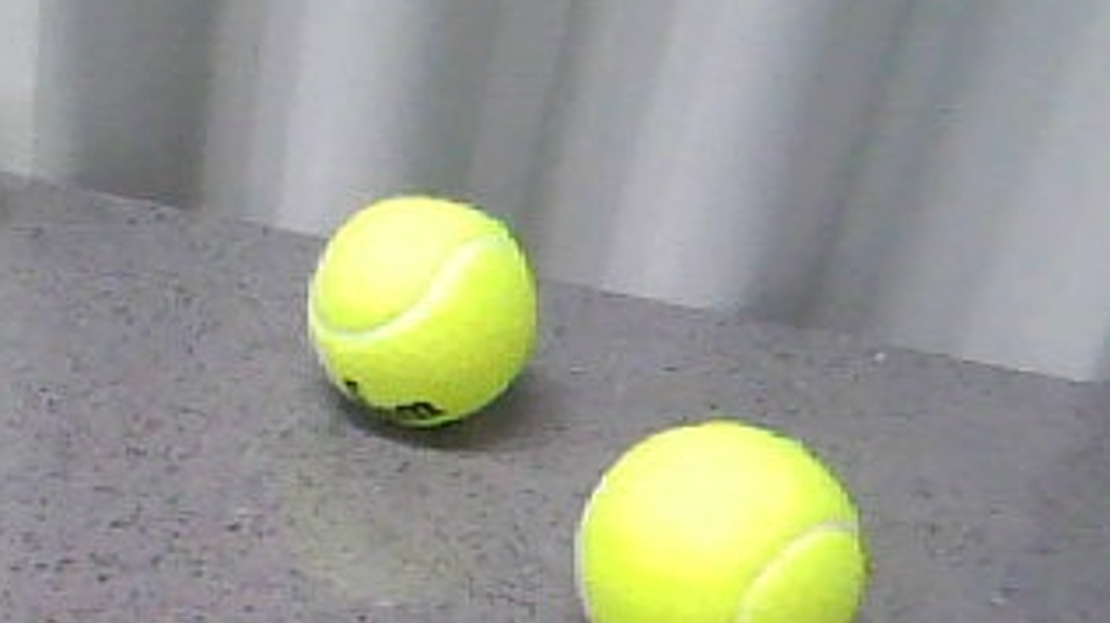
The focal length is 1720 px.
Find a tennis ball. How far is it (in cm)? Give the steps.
Pixel: (719, 544)
Edge pixels: (578, 584), (858, 538)
Span in the image = √((858 − 578)² + (584 − 538)²) = 284 px
Actual span ≈ 6.5 cm
Depth = focal length × actual span ÷ span in the image = 1720 × 6.5 ÷ 284 = 39.4 cm
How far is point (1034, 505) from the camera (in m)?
0.537
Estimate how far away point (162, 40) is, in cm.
63.5
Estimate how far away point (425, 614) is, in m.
0.439
